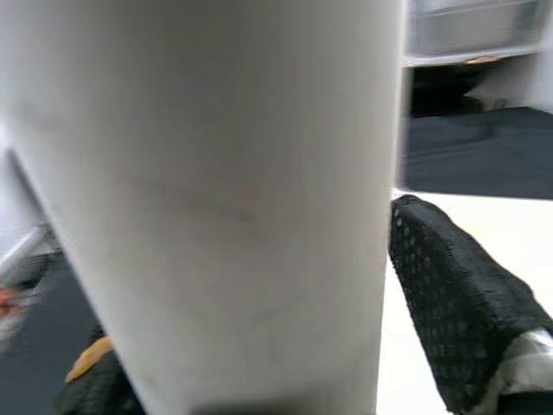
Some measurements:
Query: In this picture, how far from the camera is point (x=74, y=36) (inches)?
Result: 1.7 in
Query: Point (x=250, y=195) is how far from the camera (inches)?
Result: 1.9 in
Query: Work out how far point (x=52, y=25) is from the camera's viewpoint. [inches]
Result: 1.7 in
